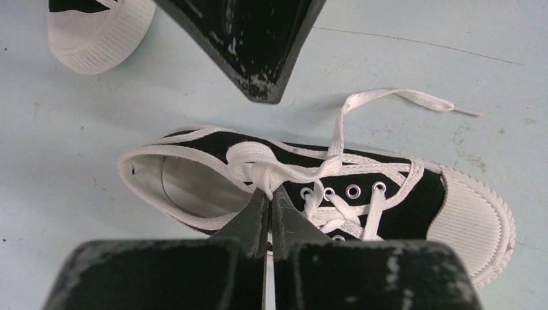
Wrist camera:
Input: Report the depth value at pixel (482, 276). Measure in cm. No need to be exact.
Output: 16 centimetres
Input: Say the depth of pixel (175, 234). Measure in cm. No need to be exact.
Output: 25 centimetres
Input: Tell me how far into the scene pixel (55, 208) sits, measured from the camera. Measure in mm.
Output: 293 millimetres
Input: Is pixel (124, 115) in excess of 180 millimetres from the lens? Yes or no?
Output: yes
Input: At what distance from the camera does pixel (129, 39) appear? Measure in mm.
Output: 254 millimetres
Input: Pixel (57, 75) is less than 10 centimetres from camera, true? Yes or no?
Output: no
